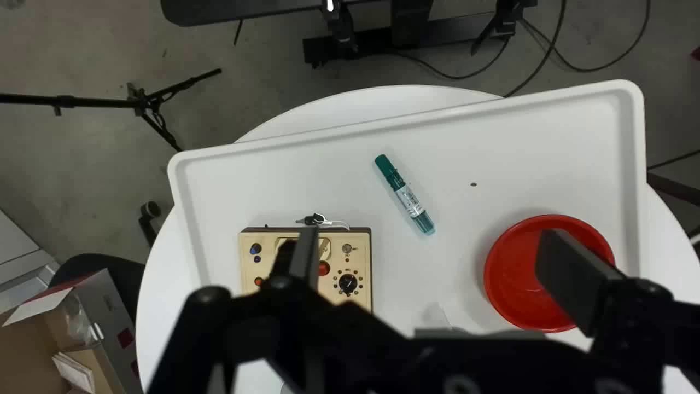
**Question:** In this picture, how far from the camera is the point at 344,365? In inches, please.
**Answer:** About 3.3 in.

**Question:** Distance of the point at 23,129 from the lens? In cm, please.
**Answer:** About 170.5 cm.

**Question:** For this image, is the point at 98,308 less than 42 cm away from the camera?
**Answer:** No.

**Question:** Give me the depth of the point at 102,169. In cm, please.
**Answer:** About 168.6 cm.

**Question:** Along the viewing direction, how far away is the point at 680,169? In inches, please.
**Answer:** About 49.2 in.

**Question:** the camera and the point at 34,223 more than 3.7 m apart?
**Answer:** No.

